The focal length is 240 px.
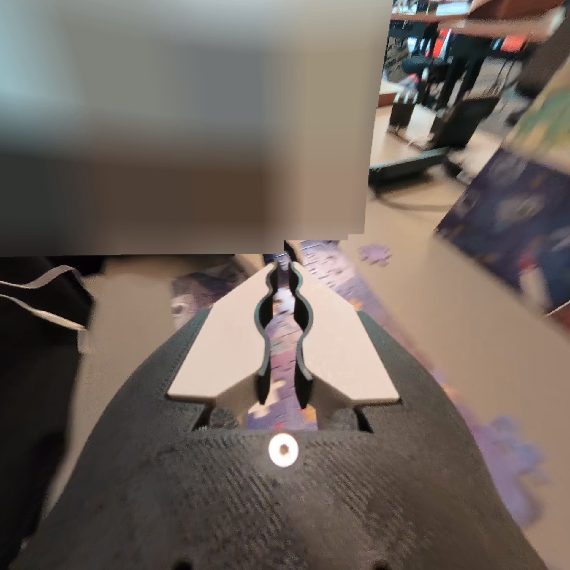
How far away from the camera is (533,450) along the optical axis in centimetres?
17.7

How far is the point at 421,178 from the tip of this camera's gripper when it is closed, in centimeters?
40.9

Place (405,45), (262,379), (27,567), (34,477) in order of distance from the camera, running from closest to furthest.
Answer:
(27,567) < (262,379) < (34,477) < (405,45)

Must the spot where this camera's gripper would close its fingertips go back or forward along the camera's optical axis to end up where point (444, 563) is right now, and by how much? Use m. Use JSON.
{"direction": "back", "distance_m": 0.116}

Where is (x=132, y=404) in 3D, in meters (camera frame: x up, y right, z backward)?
(-0.031, -0.039, -0.062)

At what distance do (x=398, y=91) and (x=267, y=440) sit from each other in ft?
3.084

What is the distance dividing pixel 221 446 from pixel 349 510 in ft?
0.088

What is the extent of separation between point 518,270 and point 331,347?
298 millimetres

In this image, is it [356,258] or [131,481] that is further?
[356,258]

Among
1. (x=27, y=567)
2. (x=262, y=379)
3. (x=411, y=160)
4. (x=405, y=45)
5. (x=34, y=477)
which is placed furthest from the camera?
(x=405, y=45)

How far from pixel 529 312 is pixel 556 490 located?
158 millimetres

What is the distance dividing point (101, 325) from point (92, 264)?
11.2 cm

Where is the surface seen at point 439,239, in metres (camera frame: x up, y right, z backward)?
(0.063, 0.211, -0.327)

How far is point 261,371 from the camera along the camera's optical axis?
70mm

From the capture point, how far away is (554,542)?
148 millimetres

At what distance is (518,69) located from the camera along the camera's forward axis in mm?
1637

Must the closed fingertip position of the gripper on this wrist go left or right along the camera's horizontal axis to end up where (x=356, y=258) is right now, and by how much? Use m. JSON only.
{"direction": "right", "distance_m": 0.092}

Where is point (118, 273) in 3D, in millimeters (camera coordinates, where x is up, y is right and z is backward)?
(14, -211, -304)

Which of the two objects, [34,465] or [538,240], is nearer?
[34,465]

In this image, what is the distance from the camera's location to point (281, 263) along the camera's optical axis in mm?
302

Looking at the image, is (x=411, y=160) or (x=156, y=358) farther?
(x=411, y=160)

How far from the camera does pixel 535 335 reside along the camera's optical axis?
0.234 metres

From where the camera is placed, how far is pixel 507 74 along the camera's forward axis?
207.0 centimetres

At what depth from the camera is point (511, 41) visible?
1.361 meters

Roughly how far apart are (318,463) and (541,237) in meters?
0.326

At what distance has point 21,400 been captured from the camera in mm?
185

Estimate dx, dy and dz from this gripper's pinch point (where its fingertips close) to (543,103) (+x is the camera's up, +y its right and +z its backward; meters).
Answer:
(0.160, 0.248, -0.077)
